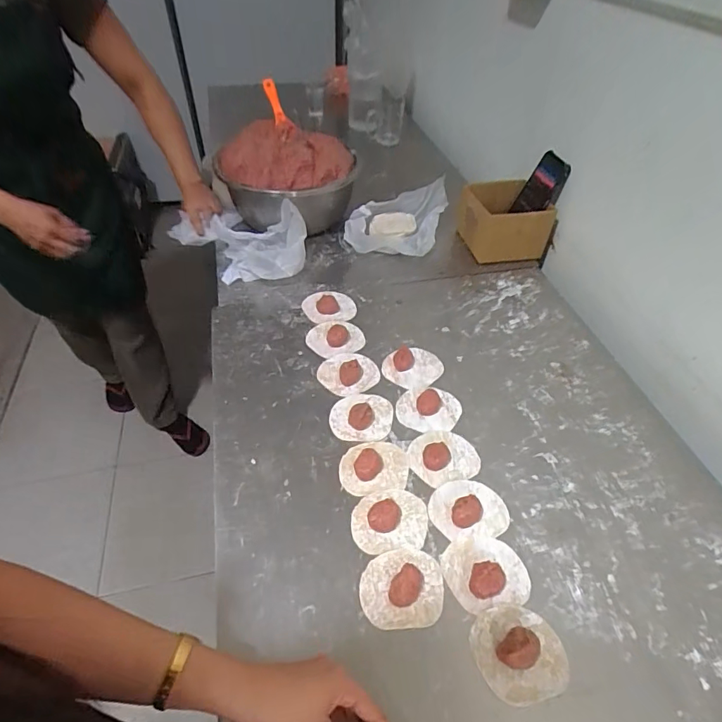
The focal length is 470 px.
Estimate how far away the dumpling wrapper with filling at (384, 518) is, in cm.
53.5
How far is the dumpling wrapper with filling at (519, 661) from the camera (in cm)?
43.9
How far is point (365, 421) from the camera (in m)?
0.627
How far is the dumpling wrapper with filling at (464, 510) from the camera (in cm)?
54.4
